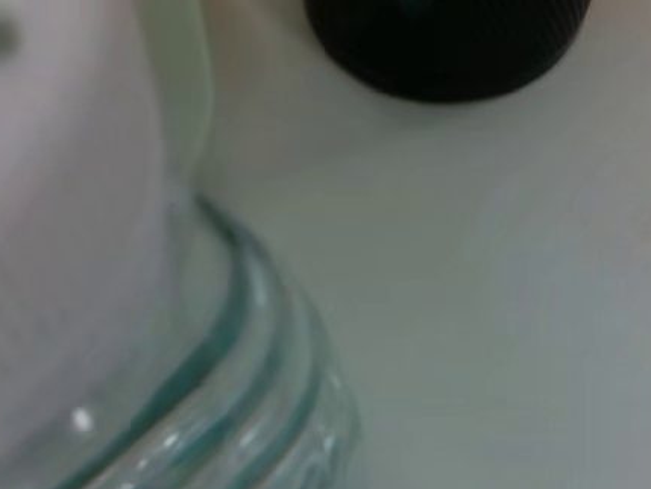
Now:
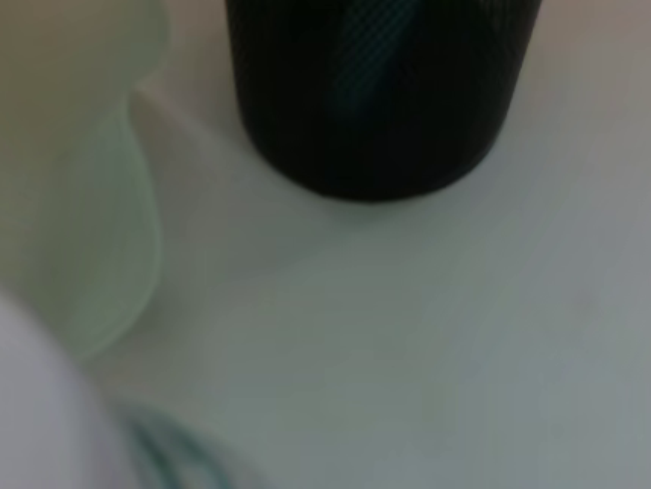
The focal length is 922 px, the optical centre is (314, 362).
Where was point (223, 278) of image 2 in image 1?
[278, 172]
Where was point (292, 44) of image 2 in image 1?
out of view
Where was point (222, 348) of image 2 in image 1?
[272, 241]
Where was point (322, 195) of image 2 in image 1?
[385, 92]
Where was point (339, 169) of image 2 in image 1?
[404, 63]
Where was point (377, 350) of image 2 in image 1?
[431, 251]
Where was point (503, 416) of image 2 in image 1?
[558, 325]
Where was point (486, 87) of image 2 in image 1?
out of view
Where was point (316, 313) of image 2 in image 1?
[370, 212]
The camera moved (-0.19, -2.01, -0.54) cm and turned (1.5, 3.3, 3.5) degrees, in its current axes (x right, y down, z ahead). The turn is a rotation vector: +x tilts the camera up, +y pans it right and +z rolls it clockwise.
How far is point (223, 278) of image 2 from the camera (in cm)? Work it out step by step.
In image 1: (278, 172)
Lens distortion: small
Corrected for the turn = (278, 172) rotated by (-1.5, -3.3, -3.5) degrees = (214, 200)
Disparity in y = 200 - 278 = -78 px
Pixels from centre = 200 - 362 = -162 px
Depth = (focal length * move down - pixels from centre * move ahead) / disparity = (922 * (-2.01) - (-162) * (-0.54)) / (-78) = (-1853.22 - 87.48) / (-78) = -1940.7 / (-78) = 24.9 cm
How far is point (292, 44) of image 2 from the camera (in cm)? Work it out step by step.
In image 1: out of view, so can't triangulate
Depth ≈ 21.3 cm
